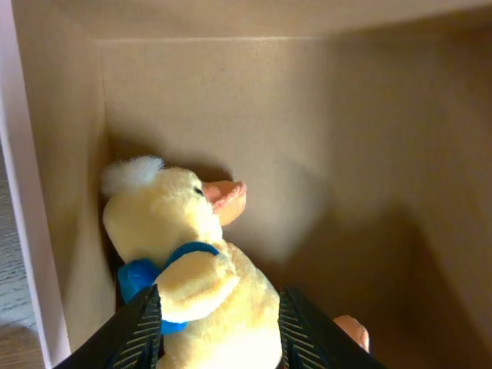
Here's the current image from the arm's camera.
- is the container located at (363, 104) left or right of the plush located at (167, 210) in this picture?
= right
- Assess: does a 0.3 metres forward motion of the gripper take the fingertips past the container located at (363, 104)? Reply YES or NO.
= YES.
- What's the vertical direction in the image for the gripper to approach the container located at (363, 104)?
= up
